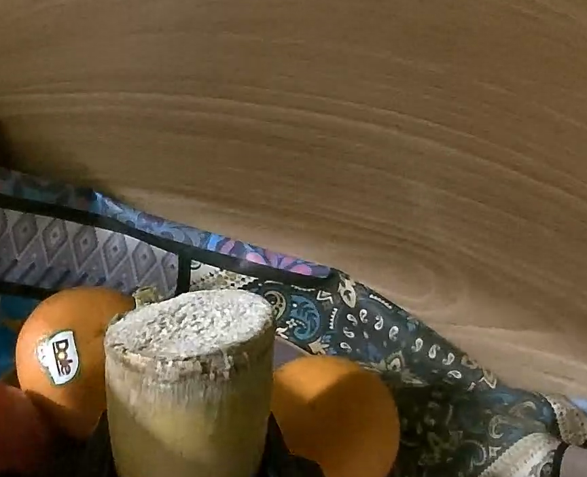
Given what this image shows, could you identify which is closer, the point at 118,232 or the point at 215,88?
the point at 215,88

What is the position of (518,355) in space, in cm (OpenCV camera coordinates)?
(12.5, 5.4, 19.9)

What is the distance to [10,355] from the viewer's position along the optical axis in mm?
186

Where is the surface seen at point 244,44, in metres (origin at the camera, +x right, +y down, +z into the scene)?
(-0.015, -0.078, 0.156)

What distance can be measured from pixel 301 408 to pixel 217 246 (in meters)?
0.10

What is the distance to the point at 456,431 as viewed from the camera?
0.649 ft

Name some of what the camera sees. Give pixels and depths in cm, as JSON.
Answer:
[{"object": "wooden wall", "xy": [332, 111], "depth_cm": 16.5}]

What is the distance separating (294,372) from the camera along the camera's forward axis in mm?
154

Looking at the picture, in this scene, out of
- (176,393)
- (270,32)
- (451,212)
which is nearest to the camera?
(176,393)

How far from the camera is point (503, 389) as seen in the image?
0.17 metres

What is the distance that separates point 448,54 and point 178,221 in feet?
0.50

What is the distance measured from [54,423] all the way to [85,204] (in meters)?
0.12

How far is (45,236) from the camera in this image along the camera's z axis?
194 millimetres

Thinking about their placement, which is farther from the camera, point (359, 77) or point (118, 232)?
point (118, 232)

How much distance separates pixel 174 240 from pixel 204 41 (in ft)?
0.33

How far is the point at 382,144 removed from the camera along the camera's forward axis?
0.549ft

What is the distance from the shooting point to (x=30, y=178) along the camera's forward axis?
18.3cm

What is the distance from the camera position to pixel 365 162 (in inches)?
6.83
